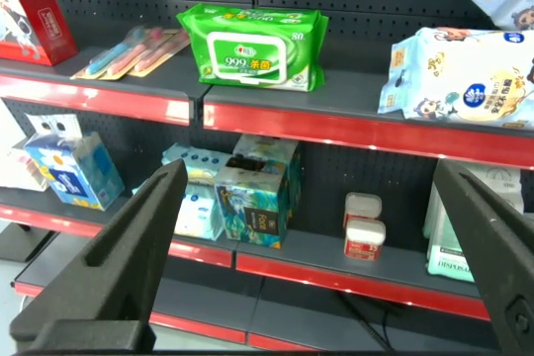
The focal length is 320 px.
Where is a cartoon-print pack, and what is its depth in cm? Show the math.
Position in the image: (496, 78)
Edges: (489, 124), (496, 31)
Apparent span = √((496 − 489)² + (124 − 31)²) = 93 px
Actual span ≈ 11.0 cm
Distance = focal length × actual span / apparent span = 320 × 11.0 / 93 = 37.8 cm
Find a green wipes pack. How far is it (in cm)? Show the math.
Position in the image: (256, 45)
Edges: (191, 43), (319, 51)
Apparent span = √((319 − 191)² + (51 − 43)²) = 128 px
Actual span ≈ 18.6 cm
Distance = focal length × actual span / apparent span = 320 × 18.6 / 128 = 46.5 cm
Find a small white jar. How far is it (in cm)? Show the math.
Position in the image: (364, 228)
Edges: (362, 258), (367, 218)
Apparent span = √((367 − 362)² + (258 − 218)²) = 40 px
Actual span ≈ 8.8 cm
Distance = focal length × actual span / apparent span = 320 × 8.8 / 40 = 70.4 cm
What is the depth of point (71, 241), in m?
1.16
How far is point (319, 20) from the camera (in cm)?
44.1
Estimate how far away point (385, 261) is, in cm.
72.2
